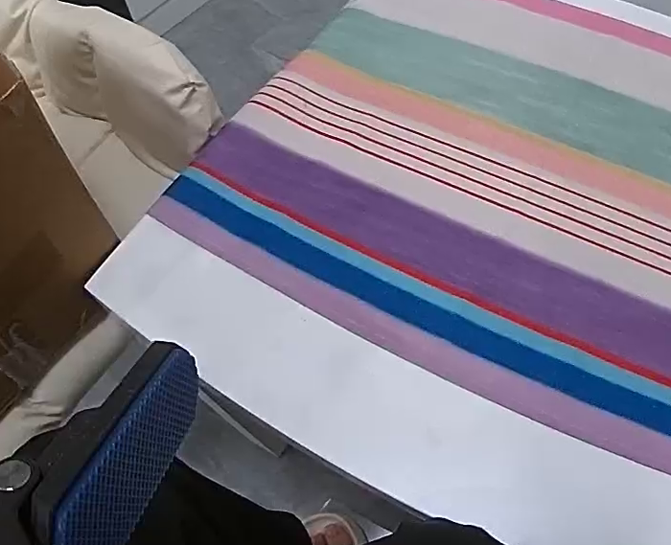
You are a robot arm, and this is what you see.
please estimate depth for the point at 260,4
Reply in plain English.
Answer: The photo places the point at 260,4 at a depth of 141.0 centimetres.
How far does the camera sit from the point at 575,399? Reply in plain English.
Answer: The point at 575,399 appears at a camera distance of 34.5 centimetres.
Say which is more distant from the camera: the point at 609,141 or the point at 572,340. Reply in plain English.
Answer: Comparing how far the point at 609,141 and the point at 572,340 are from the camera, the farther is the point at 609,141.
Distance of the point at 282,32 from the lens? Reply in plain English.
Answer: In camera coordinates, the point at 282,32 has a depth of 133.0 centimetres.
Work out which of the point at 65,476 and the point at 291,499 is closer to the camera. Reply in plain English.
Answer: Of the point at 65,476 and the point at 291,499, the shallower in depth is the point at 65,476.
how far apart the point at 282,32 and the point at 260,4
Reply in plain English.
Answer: Taking depth into account, the point at 282,32 and the point at 260,4 are 15.7 centimetres apart.
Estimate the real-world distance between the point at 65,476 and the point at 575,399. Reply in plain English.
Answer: As the crow flies, the point at 65,476 to the point at 575,399 is 33.1 centimetres.
